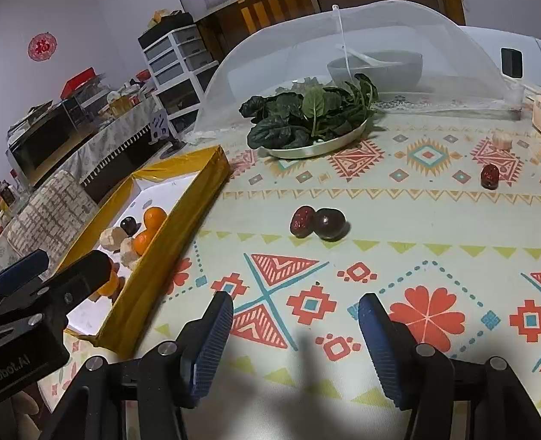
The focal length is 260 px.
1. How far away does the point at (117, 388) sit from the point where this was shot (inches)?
2.4 in
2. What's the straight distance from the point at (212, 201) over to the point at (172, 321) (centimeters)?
17.6 cm
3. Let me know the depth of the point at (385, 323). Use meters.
0.086 m
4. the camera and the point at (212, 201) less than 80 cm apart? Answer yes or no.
yes
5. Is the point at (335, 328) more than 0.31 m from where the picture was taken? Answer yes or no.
no
